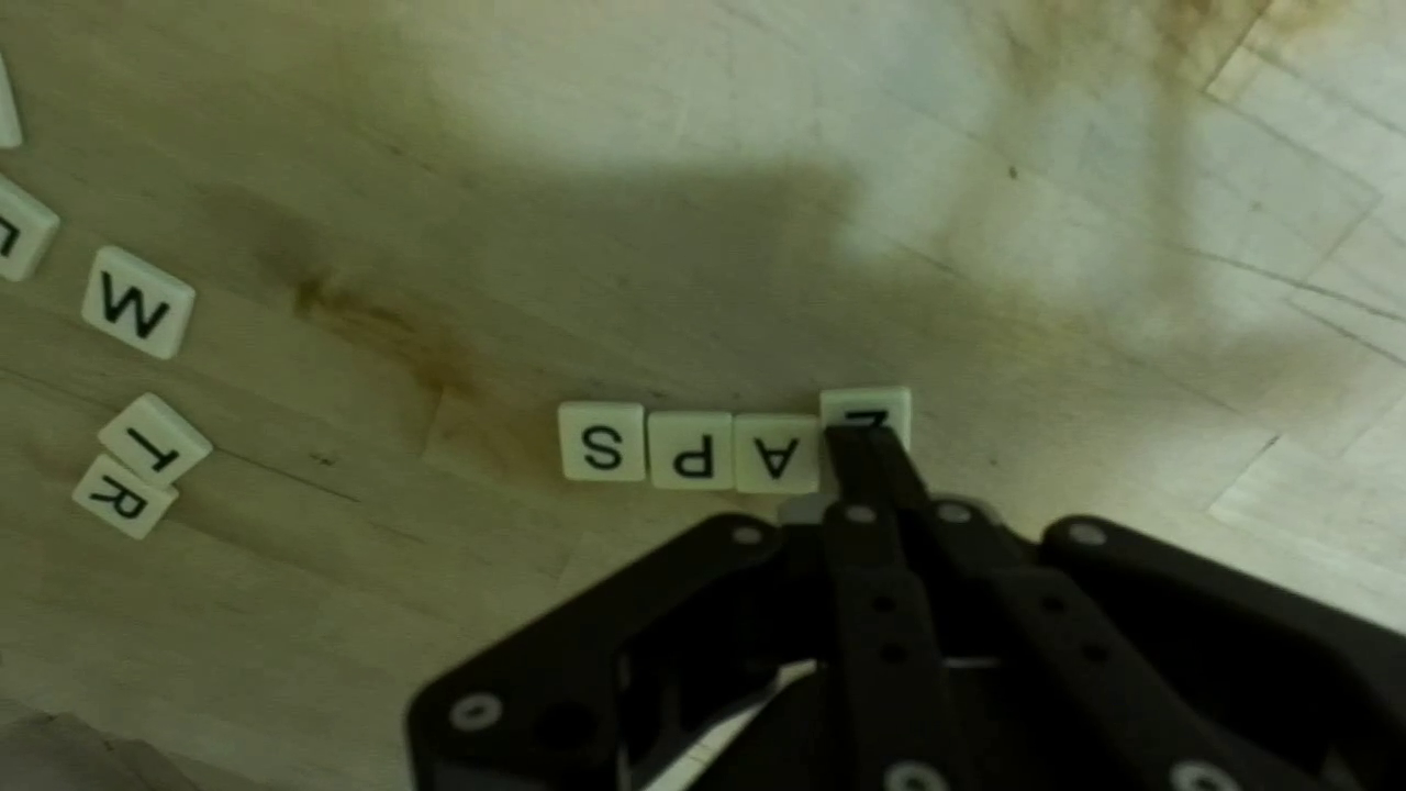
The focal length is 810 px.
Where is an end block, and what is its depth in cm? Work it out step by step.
Location: (863, 403)
Edge pixels: (821, 417), (911, 417)
Apparent size = 911 - 821 = 90 px
Actual size: about 1.9 cm
Depth = focal length * actual size / apparent size = 810 * 1.9 / 90 = 17.1 cm
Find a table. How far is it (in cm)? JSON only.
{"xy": [1044, 242], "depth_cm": 15.4}
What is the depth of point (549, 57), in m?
0.144
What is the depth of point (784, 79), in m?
0.143
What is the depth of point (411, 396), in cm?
18.0
